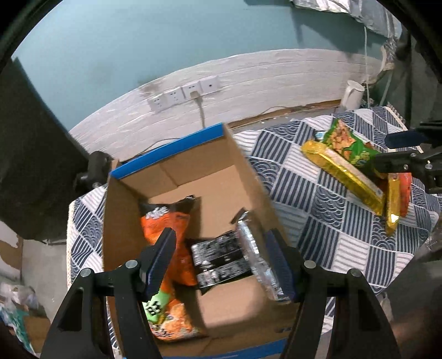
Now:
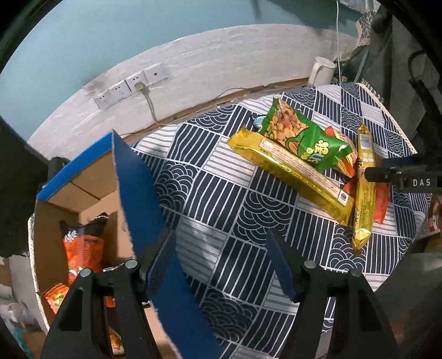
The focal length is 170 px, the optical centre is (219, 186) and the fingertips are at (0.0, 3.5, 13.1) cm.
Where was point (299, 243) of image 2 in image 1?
[351, 225]
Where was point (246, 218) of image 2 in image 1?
[317, 204]
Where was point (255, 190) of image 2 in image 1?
[320, 185]
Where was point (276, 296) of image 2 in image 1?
[340, 263]
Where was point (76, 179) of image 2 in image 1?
[166, 161]
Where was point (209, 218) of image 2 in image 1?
[293, 202]
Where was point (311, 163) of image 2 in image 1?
[357, 167]
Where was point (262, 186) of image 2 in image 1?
[324, 182]
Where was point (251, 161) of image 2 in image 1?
[316, 164]
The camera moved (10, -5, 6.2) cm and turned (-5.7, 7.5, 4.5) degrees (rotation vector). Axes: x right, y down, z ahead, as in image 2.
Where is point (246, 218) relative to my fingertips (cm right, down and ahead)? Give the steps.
Same point in image 1: (317, 204)
Lens distortion: too large to triangulate
Estimated depth ≈ 21.9 cm
Right of the camera ≈ 3.5 cm
Down from the camera ≈ 4.3 cm
Offset = (right, down, depth) - fingertips = (3.5, 4.3, 21.9) - (0.0, 3.5, 13.1) = (3.5, 0.8, 8.8) cm
Is that point where the fingertips would close? no
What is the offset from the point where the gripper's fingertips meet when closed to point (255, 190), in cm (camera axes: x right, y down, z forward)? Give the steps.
Same point in image 1: (320, 185)
Lens distortion: too large to triangulate
Estimated depth ≈ 23.9 cm
Right of the camera = (x - centre x) * depth / focal length = (255 - 219) * 23.9 / 170 = 5.1 cm
Down from the camera = (y - centre y) * depth / focal length = (190 - 186) * 23.9 / 170 = 0.6 cm
Offset = (right, down, depth) - fingertips = (5.1, 0.6, 23.9) - (0.0, 3.5, 13.1) = (5.1, -2.9, 10.8) cm
Is that point where the fingertips would close? no
